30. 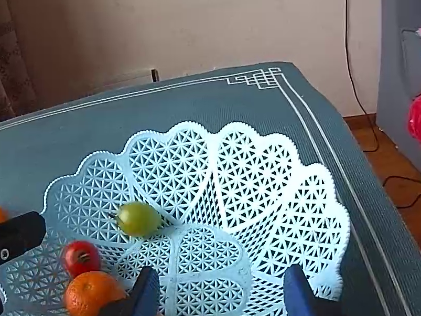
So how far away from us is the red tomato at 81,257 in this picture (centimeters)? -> 19.6 cm
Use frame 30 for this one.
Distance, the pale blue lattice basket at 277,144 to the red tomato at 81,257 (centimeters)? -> 15.1 cm
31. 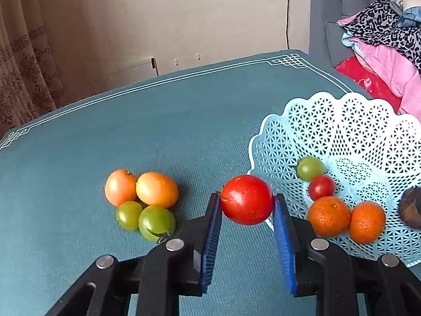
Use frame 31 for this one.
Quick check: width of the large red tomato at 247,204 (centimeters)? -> 2.7 cm
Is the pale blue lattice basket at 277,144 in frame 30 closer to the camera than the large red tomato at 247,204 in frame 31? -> No
